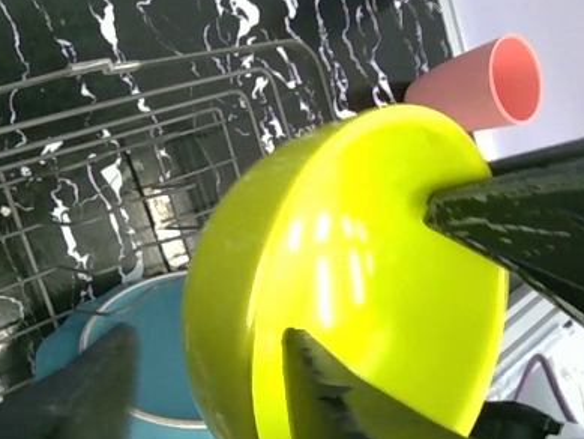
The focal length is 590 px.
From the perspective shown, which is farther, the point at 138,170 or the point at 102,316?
the point at 138,170

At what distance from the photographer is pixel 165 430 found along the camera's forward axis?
268mm

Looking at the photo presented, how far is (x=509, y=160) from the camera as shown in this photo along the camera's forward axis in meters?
0.178

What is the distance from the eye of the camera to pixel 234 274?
0.127m

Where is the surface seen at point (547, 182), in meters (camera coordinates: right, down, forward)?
(0.066, -0.009, 0.162)

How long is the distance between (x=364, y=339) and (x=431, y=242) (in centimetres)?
3.9

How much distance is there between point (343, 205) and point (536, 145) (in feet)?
2.024

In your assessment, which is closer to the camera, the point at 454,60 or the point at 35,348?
the point at 35,348

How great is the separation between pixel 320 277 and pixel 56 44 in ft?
0.986

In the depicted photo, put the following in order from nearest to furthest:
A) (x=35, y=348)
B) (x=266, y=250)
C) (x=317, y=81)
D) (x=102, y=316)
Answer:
1. (x=266, y=250)
2. (x=102, y=316)
3. (x=35, y=348)
4. (x=317, y=81)

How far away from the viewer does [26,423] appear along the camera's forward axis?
0.076 metres

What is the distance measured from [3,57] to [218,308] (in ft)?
1.064

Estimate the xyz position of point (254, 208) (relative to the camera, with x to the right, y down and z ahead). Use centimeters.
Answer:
(-0.9, -0.2, 13.2)

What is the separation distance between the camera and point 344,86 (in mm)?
566

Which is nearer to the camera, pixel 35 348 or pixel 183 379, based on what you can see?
pixel 183 379

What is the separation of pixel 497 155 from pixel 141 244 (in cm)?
46.3

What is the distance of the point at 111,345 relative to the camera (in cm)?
11.9

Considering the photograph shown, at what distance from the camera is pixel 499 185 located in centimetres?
17.0

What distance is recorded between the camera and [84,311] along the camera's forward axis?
1.187 feet

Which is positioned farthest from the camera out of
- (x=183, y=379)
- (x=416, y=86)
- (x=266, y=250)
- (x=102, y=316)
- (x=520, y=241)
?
(x=416, y=86)

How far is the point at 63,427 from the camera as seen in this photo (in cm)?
7.6

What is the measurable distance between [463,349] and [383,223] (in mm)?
48

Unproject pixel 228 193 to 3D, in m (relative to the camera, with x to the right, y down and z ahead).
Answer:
(-0.016, -0.007, 0.149)
